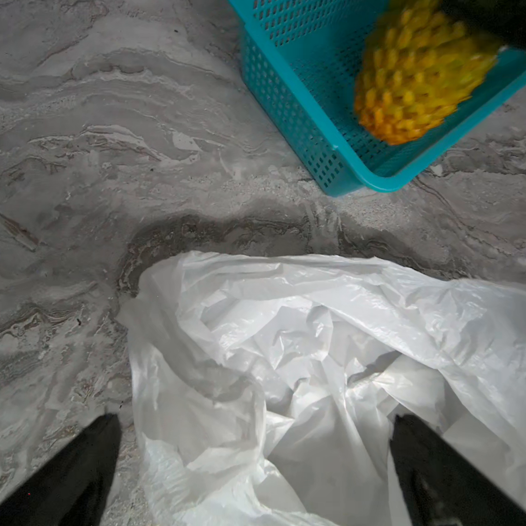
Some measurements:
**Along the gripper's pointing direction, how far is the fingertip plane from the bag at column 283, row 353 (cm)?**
16.6 centimeters

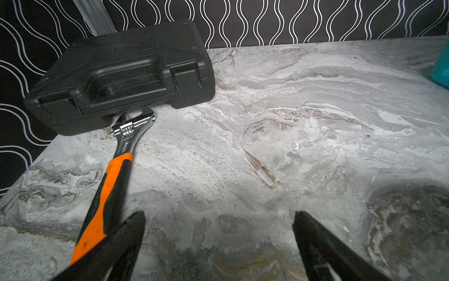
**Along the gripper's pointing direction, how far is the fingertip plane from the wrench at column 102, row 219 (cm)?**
2.9 centimeters

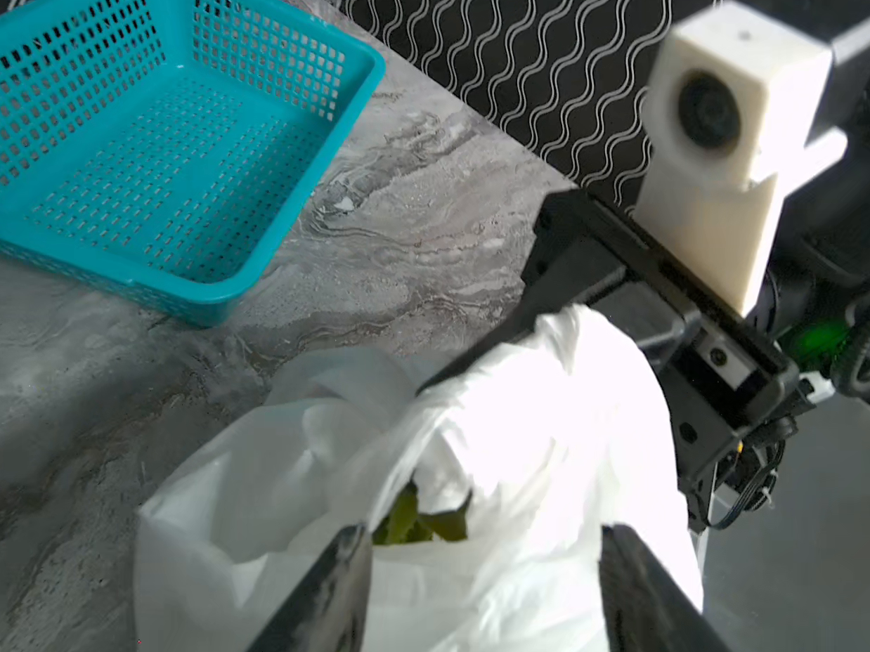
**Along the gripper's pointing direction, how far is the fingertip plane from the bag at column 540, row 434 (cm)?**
2.5 centimeters

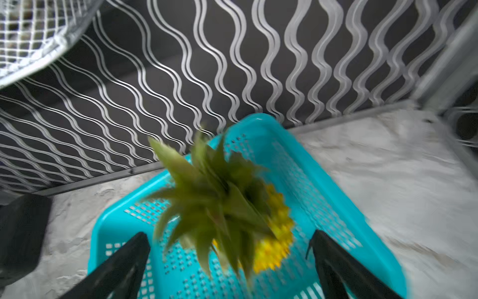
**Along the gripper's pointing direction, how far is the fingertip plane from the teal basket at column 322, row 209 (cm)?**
10.3 centimeters

